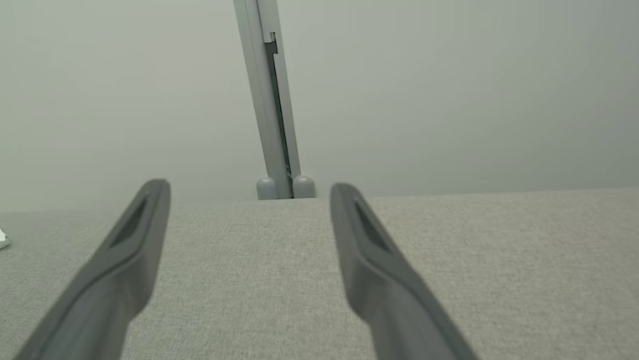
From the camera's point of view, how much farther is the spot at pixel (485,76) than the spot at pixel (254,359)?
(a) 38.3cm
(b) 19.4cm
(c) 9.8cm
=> a
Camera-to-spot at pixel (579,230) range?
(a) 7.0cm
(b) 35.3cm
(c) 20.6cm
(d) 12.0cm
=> b
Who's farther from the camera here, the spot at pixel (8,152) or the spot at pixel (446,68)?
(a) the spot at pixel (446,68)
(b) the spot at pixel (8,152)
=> b
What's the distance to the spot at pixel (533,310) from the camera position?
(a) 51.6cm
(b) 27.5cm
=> b
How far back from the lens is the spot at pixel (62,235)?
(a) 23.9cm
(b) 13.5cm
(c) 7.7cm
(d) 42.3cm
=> d
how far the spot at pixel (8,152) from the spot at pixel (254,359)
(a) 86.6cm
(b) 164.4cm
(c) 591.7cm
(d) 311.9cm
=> a
